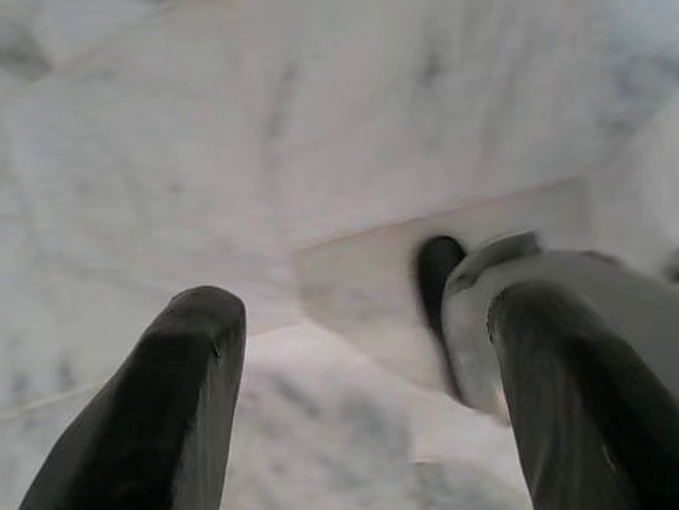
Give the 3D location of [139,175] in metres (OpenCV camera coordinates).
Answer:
(-0.246, -0.098, 0.686)

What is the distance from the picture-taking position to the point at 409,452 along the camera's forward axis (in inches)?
26.72

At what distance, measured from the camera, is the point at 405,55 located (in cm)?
62.9

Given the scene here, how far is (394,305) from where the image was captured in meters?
0.66

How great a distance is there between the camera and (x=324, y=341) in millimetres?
677

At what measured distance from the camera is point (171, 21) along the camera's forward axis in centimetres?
65.8

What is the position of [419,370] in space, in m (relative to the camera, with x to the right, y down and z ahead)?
(0.096, 0.138, 0.665)

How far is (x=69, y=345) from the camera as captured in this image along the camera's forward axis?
73.9 cm

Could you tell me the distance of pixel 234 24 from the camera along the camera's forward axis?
0.65 m

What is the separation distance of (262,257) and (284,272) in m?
0.03

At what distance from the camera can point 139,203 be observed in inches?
27.20

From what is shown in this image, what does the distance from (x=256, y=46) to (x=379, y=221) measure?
246 millimetres

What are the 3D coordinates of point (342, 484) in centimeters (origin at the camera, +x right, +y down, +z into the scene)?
(0.3, 29.1, 69.5)

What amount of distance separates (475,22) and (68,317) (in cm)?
62.3

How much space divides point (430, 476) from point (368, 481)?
78mm

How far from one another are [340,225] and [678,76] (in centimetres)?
39.4

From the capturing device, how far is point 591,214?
622 mm

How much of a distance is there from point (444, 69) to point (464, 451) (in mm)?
448
